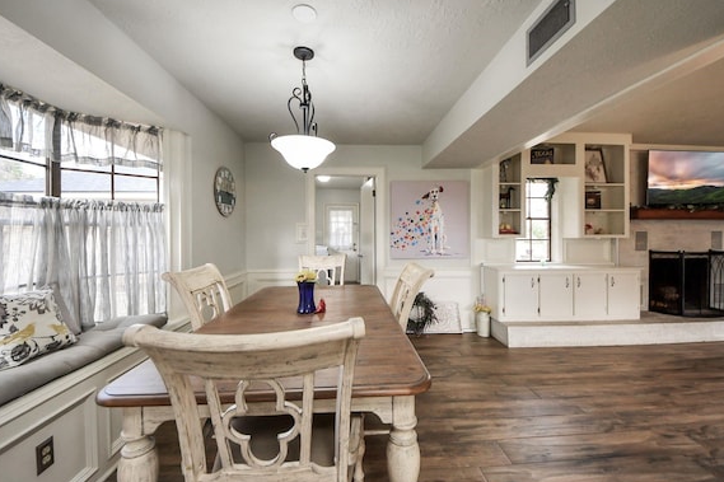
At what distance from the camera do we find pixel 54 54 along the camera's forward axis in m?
1.40

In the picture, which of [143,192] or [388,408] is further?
[143,192]

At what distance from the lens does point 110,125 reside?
2172 millimetres

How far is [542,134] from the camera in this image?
2.53 m

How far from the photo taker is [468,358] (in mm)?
3078

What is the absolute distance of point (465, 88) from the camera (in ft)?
7.76

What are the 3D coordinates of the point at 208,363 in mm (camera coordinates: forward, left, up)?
(636, 310, -247)

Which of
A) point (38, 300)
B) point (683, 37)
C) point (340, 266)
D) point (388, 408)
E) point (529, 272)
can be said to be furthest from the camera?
point (529, 272)

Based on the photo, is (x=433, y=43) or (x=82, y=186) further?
(x=82, y=186)

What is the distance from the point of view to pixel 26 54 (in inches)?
54.9

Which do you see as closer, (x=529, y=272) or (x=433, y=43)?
(x=433, y=43)

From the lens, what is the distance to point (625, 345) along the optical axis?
3.36m

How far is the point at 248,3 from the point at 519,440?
277cm

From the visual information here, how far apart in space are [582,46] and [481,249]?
291 centimetres

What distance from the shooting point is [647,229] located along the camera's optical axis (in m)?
4.01

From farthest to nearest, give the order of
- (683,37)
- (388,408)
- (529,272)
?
1. (529,272)
2. (683,37)
3. (388,408)

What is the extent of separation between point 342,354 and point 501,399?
7.03ft

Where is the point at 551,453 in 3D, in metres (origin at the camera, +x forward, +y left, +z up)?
(1.71, -1.06, -1.19)

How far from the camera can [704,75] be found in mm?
2374

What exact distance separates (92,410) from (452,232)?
3.60 m

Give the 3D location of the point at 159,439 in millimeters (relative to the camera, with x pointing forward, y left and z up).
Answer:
(1903, 1214, -1193)

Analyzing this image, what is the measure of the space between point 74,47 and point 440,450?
2.74 metres

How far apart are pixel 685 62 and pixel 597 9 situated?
705 mm
